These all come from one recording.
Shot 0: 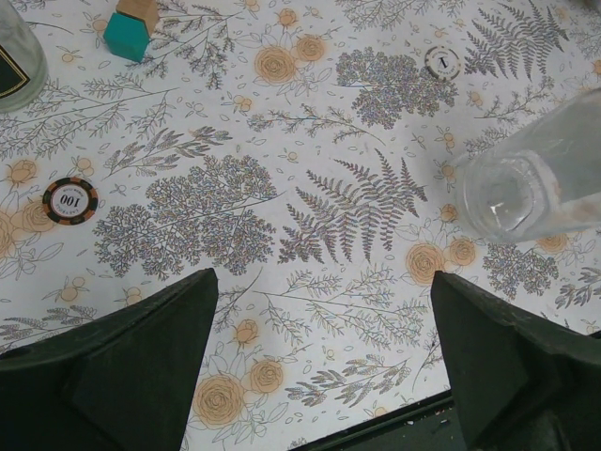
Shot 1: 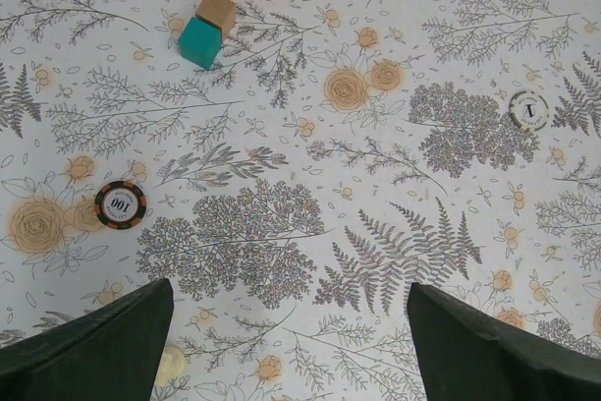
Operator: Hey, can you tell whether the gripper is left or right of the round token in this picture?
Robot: right
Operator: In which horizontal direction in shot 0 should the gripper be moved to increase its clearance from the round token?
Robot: left
